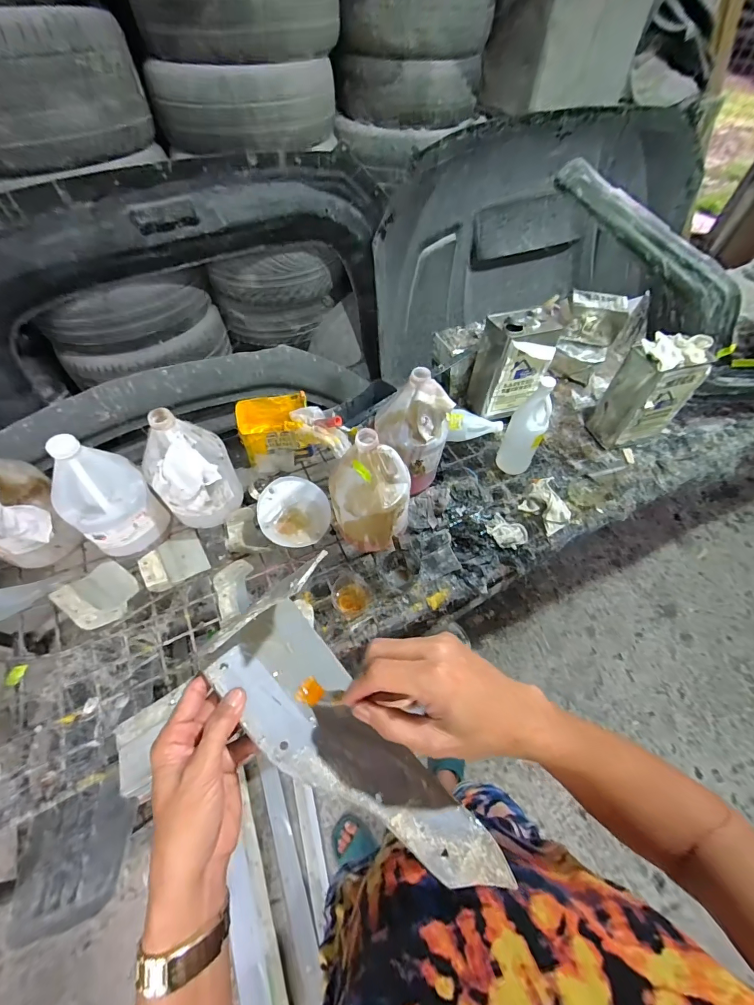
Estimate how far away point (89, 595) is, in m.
0.738
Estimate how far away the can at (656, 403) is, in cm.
93.6
